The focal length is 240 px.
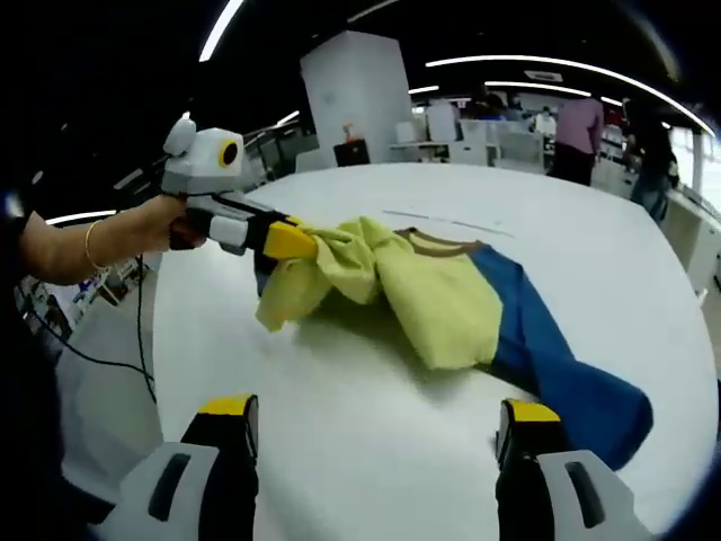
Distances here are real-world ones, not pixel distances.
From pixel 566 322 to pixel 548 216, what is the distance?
0.312m

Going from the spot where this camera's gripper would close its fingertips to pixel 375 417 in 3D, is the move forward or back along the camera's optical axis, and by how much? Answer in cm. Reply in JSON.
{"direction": "forward", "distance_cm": 4.2}

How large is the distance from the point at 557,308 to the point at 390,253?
0.668 ft

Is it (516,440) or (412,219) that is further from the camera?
(412,219)

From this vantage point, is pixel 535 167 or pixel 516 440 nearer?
pixel 516 440

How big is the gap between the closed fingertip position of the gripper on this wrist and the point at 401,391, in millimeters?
65

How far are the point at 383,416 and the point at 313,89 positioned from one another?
3.537 m

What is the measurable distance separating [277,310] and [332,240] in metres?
0.092

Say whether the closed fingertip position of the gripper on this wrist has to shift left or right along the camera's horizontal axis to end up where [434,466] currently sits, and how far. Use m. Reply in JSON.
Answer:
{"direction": "right", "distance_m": 0.031}

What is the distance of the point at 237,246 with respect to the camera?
0.177 metres

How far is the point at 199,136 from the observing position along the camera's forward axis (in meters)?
0.140

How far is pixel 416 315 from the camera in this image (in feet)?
0.619

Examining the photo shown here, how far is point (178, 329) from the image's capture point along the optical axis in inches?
12.48

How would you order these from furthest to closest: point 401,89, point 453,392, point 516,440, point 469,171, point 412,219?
point 401,89
point 469,171
point 412,219
point 453,392
point 516,440

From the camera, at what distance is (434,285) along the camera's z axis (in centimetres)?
20.9

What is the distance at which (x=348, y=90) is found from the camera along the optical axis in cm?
207.0

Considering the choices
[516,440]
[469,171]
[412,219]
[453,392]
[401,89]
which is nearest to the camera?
[516,440]

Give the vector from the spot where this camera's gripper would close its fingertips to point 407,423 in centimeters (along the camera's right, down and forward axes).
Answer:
(1.4, 4.7, 3.4)

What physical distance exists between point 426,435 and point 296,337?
0.174 meters

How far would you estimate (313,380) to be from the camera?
0.682ft

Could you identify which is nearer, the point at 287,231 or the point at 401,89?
the point at 287,231

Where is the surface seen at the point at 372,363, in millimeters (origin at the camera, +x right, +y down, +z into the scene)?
(-1, 68, 212)

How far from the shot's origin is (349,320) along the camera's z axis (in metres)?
0.264

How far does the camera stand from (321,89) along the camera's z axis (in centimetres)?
221.3

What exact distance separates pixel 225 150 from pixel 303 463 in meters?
0.277

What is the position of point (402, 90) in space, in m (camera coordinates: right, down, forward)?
(0.390, -2.655, 2.364)

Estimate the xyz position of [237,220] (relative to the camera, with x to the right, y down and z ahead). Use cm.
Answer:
(-11.4, -5.8, 17.1)
